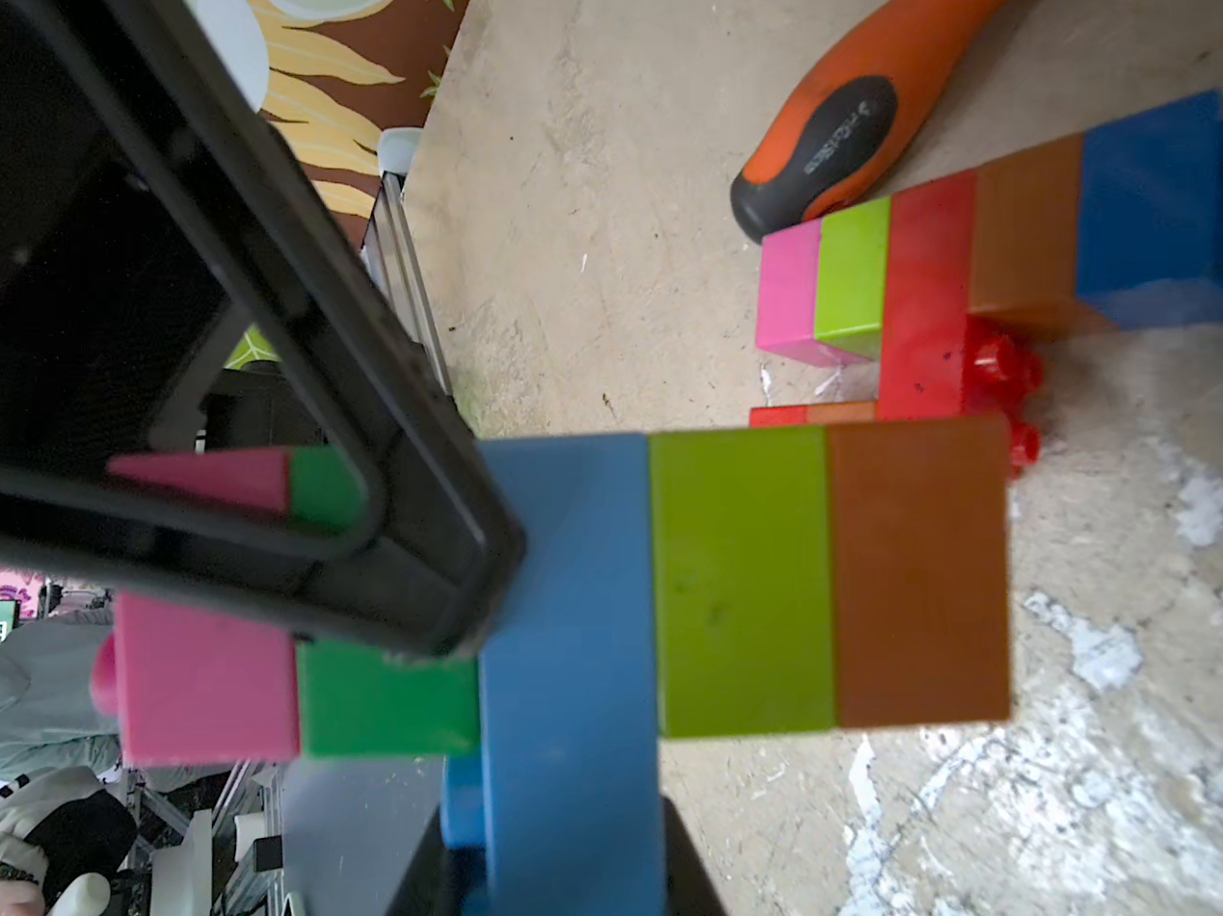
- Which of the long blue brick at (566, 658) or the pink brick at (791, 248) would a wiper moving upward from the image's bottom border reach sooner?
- The long blue brick
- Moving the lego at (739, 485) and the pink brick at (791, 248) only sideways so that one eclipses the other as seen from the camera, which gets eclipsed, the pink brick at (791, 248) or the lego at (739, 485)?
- The pink brick
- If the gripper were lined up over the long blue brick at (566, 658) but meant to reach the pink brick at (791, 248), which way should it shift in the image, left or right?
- Right
